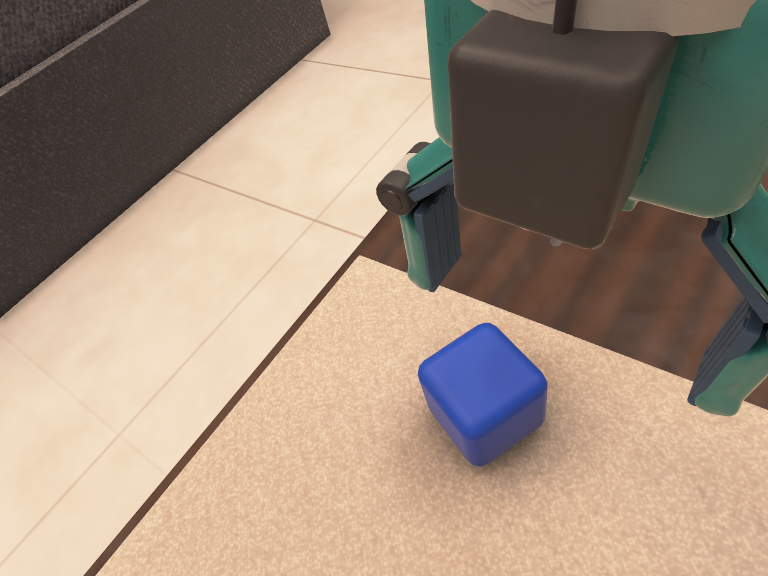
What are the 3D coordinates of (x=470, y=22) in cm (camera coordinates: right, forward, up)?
(1.7, 10.0, 5.2)

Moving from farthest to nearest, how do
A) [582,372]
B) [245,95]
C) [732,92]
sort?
1. [245,95]
2. [582,372]
3. [732,92]

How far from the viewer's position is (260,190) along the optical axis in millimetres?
1315

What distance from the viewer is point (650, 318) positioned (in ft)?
1.26

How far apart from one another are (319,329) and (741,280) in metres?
0.26

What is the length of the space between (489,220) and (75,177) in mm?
1177

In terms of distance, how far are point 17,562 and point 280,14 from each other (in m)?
1.53

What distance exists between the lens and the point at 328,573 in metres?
0.25

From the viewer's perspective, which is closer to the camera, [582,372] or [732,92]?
[732,92]

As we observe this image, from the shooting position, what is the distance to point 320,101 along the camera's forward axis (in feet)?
5.01

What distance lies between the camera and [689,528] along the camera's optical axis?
23.0cm

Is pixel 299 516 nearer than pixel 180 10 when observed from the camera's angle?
Yes

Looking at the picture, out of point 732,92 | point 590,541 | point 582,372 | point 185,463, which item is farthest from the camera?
point 185,463

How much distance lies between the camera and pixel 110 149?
1302mm

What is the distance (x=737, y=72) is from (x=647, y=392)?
0.23 m

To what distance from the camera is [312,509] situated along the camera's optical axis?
27.2 centimetres

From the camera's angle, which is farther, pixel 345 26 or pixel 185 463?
pixel 345 26

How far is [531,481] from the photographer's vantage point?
10.11 inches

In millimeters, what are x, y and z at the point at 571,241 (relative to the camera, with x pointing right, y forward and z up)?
(36, 97, 9)

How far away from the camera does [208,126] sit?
4.963ft

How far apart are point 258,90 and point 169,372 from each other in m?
1.00

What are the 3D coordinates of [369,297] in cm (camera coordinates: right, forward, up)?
(-1.0, 35.3, -0.7)

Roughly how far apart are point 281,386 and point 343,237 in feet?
2.74
